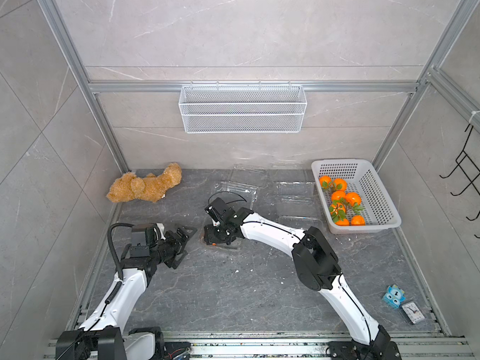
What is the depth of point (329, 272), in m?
0.62
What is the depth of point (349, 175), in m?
1.17
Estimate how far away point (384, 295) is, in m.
0.85
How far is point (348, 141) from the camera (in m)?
1.15
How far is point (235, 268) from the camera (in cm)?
92.6
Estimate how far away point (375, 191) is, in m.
1.06
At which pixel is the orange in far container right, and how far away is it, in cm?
(356, 220), 98.4 cm
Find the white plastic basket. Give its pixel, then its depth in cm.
(353, 197), 104.8 cm
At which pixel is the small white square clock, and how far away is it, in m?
(408, 307), 0.819 m
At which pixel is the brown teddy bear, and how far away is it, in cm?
(130, 186), 98.8 cm
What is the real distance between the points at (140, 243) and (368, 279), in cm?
76.2
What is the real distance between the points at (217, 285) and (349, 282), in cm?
46.1
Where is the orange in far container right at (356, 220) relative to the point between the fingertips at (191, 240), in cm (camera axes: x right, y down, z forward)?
60.2, -5.3, 12.3
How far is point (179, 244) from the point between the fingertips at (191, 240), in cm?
11.2
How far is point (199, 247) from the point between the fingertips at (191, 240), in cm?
12.4
